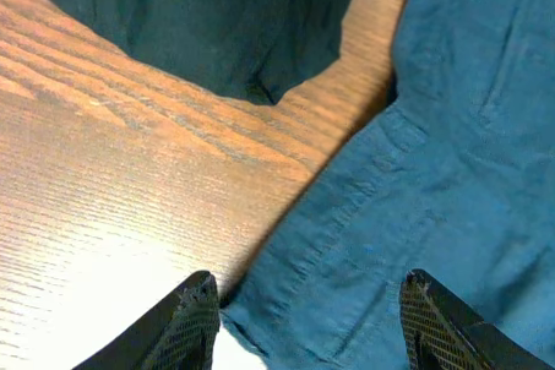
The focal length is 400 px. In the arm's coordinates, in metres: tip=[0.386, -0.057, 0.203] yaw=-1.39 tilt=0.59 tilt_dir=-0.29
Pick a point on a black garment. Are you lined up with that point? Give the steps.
Black garment: pixel (218, 1)
Going straight down, the gripper lands at: (226, 211)
Gap right in the image ≈ -0.013 m
Gap up in the image ≈ 0.142 m
Image right, in the arm's axes = (cos(yaw), sin(yaw)) = (cos(-1.39), sin(-1.39)) = (0.180, -0.984)
Image up, in the arm's axes = (-sin(yaw), cos(yaw)) = (0.984, 0.180)
Move = gap right × image right + gap up × image up = -0.013 × (0.180, -0.984) + 0.142 × (0.984, 0.180) = (0.137, 0.038) m
Goal = tip + move = (0.386, -0.057) + (0.137, 0.038) = (0.523, -0.019) m
Length of the move = √(0.137² + 0.038²) = 0.142 m
Lined up (within 0.02 m)? 0.142 ≥ 0.02, so no
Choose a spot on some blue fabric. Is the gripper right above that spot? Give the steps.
Blue fabric: pixel (480, 191)
Going straight down, the gripper lands at: (226, 211)
Gap right in the image ≈ 0.225 m
Gap up in the image ≈ 0.015 m
Image right, in the arm's axes = (cos(yaw), sin(yaw)) = (cos(-1.39), sin(-1.39)) = (0.180, -0.984)
Image up, in the arm's axes = (-sin(yaw), cos(yaw)) = (0.984, 0.180)
Move = gap right × image right + gap up × image up = 0.225 × (0.180, -0.984) + 0.015 × (0.984, 0.180) = (0.055, -0.219) m
Goal = tip + move = (0.386, -0.057) + (0.055, -0.219) = (0.441, -0.276) m
Length of the move = √(0.055² + (-0.219)²) = 0.226 m
Lined up (within 0.02 m)? 0.226 ≥ 0.02, so no
